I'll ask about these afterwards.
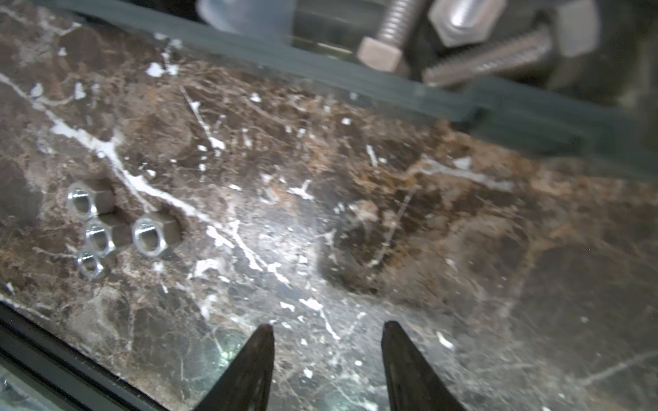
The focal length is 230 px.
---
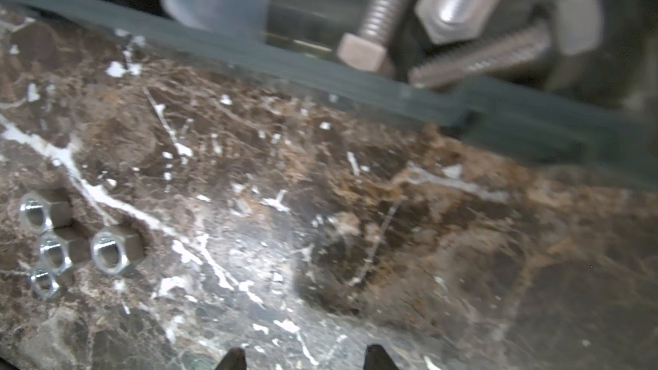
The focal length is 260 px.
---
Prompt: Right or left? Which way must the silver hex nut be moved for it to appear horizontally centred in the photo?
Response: Right.

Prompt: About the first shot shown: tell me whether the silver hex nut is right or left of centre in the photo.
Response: Left.

